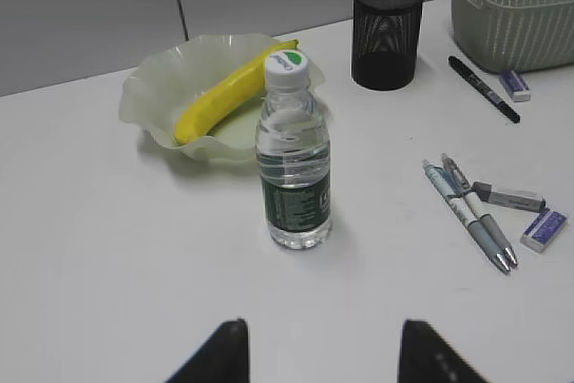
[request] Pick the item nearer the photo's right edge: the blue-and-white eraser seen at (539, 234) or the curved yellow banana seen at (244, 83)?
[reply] the blue-and-white eraser
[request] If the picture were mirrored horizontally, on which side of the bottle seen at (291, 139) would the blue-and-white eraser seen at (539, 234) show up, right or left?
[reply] left
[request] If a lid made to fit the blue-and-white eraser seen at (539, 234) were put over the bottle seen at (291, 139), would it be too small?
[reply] yes
